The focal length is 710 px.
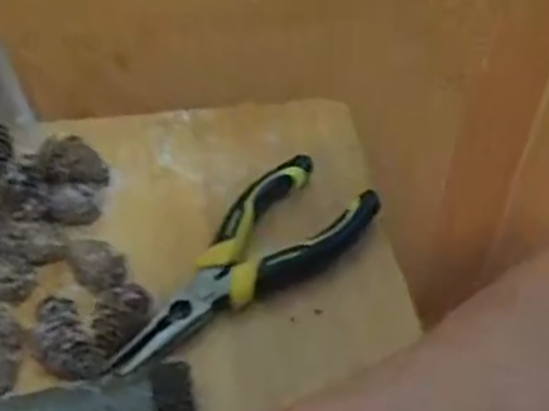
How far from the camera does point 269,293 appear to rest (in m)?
0.34

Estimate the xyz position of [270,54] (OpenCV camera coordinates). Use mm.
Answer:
(-3, -112, 532)

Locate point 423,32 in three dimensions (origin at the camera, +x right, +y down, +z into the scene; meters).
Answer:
(0.108, -0.126, 0.516)

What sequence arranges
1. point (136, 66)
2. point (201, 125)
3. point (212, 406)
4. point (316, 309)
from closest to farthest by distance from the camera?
point (212, 406), point (316, 309), point (201, 125), point (136, 66)

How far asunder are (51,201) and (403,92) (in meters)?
0.30

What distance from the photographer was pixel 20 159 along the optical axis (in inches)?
15.32

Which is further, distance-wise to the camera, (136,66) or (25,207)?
(136,66)

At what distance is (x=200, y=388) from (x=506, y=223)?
45.0 cm

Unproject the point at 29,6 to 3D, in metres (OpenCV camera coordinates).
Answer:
(-0.154, -0.125, 0.452)

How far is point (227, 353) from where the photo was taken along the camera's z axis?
32.4cm

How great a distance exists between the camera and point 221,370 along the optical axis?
319 millimetres

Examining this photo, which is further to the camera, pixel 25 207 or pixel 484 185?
pixel 484 185

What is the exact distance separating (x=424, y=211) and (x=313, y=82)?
176 millimetres

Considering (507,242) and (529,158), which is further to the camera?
(507,242)

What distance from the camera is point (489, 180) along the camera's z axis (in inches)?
25.05

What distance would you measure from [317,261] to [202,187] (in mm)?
87

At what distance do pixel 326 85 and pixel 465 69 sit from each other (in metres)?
0.11

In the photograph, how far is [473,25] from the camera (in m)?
0.51

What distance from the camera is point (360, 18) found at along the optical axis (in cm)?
50.4

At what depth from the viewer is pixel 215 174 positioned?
0.41 metres

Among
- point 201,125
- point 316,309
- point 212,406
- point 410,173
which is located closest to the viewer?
point 212,406

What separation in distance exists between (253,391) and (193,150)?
163mm

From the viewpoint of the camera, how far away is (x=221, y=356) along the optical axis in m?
0.32
